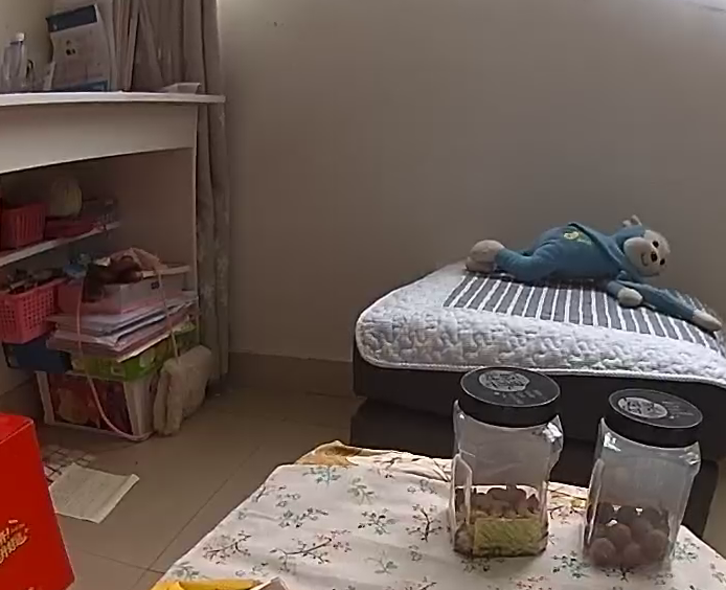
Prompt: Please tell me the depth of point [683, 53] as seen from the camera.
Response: About 1.21 m.

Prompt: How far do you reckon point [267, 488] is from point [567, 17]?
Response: It comes to 1.13 m.

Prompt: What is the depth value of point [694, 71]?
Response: That's 1.21 m.

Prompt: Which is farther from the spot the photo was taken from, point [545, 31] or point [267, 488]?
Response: Point [545, 31] sits farther back.

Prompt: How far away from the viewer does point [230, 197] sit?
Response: Somewhere near 1.59 m.

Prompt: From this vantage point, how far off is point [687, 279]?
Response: Somewhere near 1.31 m.

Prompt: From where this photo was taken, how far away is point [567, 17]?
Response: Point [567, 17] sits about 1.27 m away.

